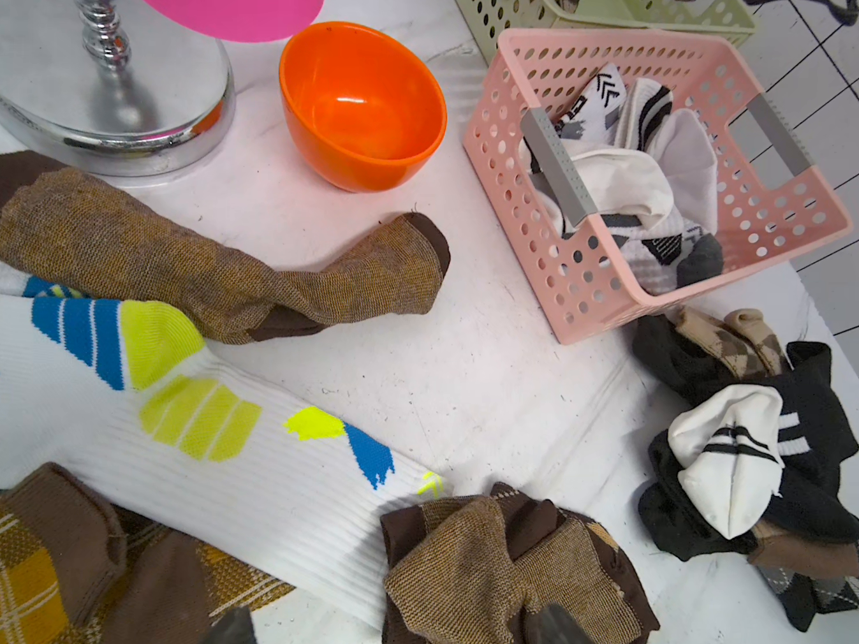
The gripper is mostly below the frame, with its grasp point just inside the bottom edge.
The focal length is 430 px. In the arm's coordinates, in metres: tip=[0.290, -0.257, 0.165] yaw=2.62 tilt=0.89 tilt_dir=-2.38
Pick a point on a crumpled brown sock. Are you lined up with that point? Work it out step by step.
Crumpled brown sock: pixel (477, 565)
Where the gripper would land if it went straight down: (296, 588)
Gap right in the picture: about 0.082 m
Gap up in the picture: about 0.009 m
Picture right, in the arm's axes = (cos(yaw), sin(yaw)) = (cos(2.62), sin(2.62)) = (-0.867, 0.498)
Picture up, in the arm's axes = (-sin(yaw), cos(yaw)) = (-0.498, -0.867)
Move = gap right * picture right + gap up * picture up = 0.082 * (-0.867, 0.498) + 0.009 * (-0.498, -0.867) = (-0.076, 0.033) m
Target = tip + move = (0.290, -0.257) + (-0.076, 0.033) = (0.214, -0.224) m
Distance to move = sqrt((-0.076)^2 + 0.033^2) = 0.083 m
Lined up (within 0.02 m)? 0.083 >= 0.02, so no
